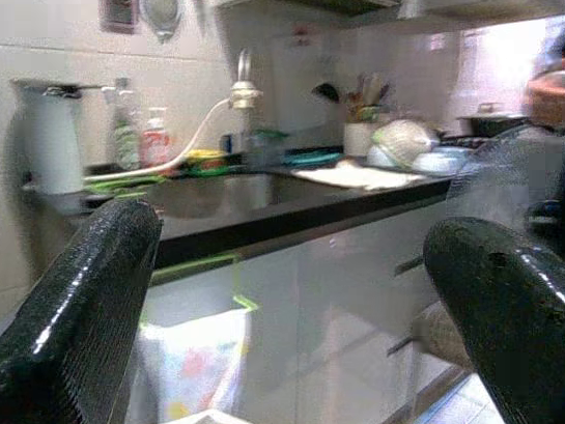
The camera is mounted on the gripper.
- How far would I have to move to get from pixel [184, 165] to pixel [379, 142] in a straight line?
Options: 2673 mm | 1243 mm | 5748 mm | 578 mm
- 578 mm
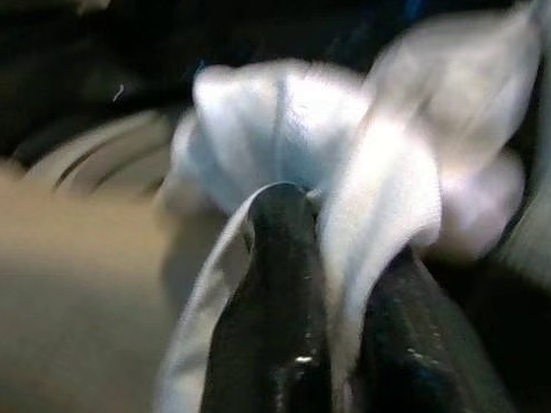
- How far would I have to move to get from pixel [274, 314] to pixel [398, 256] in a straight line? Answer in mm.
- 21 mm.
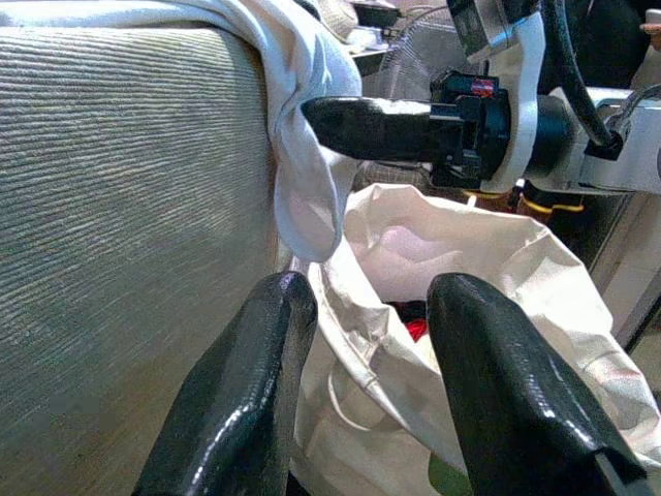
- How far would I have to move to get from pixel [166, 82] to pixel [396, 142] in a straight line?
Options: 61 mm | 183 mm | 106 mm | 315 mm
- 106 mm
